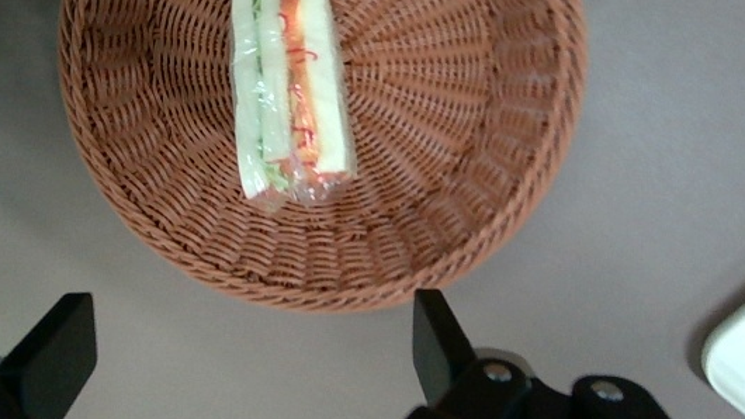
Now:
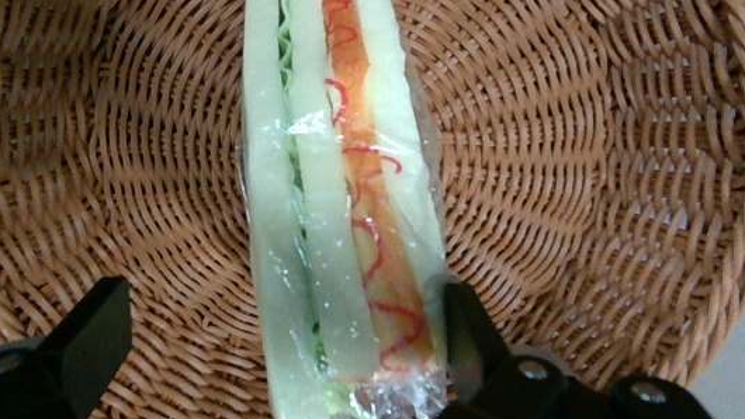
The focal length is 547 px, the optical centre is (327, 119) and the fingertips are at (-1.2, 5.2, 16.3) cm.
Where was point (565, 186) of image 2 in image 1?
[465, 70]
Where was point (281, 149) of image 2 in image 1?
[252, 55]
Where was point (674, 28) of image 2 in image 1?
out of view
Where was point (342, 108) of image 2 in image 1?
[285, 28]
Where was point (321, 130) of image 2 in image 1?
[273, 42]
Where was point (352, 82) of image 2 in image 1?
[290, 12]
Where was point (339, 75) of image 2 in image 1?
[284, 10]
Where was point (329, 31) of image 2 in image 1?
out of view
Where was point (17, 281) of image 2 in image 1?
[120, 169]
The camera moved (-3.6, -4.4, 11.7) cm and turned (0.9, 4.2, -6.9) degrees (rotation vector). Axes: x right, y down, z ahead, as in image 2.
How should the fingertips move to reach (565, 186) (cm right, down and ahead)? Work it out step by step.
Same point in image 1: (465, 70)
Lens distortion: small
Corrected for the turn = (465, 70) rotated by (-0.9, -4.2, 6.9) degrees = (427, 94)
Disparity in x = 427 - 565 = -138 px
Pixels from centre = 427 - 327 = 100 px
Depth = (focal length * move right - pixels from centre * move ahead) / disparity = (547 * (-3.6) - 100 * 11.7) / (-138) = (-1969.2 - 1170) / (-138) = -3139.2 / (-138) = 22.7 cm
Right of the camera = (x - centre x) * depth / focal length = (565 - 327) * 22.7 / 547 = 9.9 cm
Down from the camera = (y - centre y) * depth / focal length = (186 - 119) * 22.7 / 547 = 2.8 cm
Offset = (right, down, depth) - fingertips = (9.9, 2.8, 22.7) - (-1.2, 5.2, 16.3) = (11.1, -2.4, 6.4) cm
Between the fingers? no
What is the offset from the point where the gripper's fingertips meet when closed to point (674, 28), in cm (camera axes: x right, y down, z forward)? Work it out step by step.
Same point in image 1: out of view, so can't triangulate
Estimated depth ≈ 18.9 cm
Right of the camera = (x - centre x) * depth / focal length = (674 - 327) * 18.9 / 547 = 12.0 cm
Down from the camera = (y - centre y) * depth / focal length = (28 - 119) * 18.9 / 547 = -3.1 cm
Offset = (right, down, depth) - fingertips = (12.0, -3.1, 18.9) - (-1.2, 5.2, 16.3) = (13.2, -8.3, 2.6) cm
Between the fingers? no
